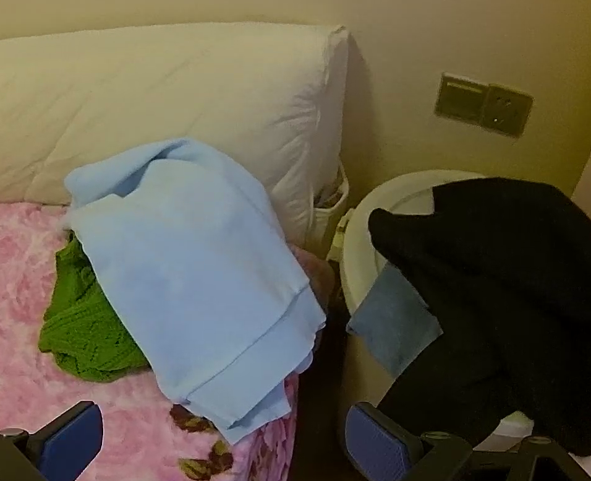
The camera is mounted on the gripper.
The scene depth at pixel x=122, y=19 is 70.2 cm.
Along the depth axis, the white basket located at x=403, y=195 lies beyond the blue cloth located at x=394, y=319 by 20.6 cm.
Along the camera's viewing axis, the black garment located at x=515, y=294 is 46.5 cm out.
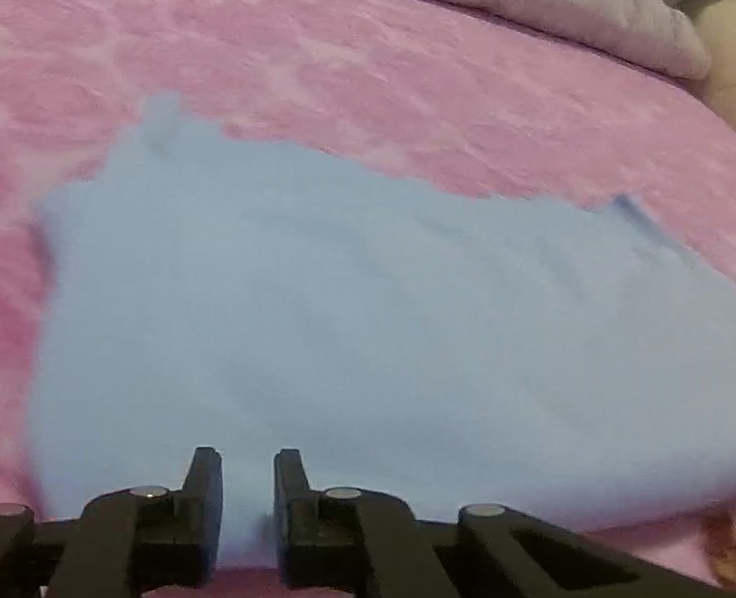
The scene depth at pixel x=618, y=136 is 73.2 cm.
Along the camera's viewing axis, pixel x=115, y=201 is 25.0 cm out.
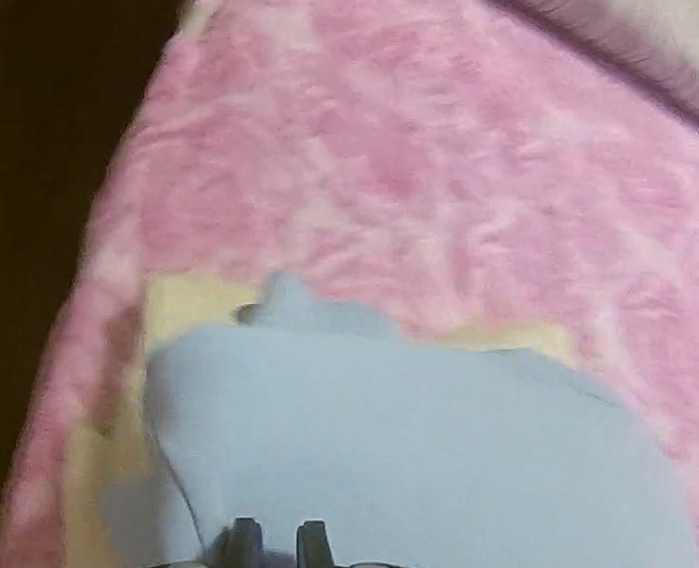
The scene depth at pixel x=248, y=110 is 40.9 cm.
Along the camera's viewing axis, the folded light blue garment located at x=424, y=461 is 20.3 cm out.
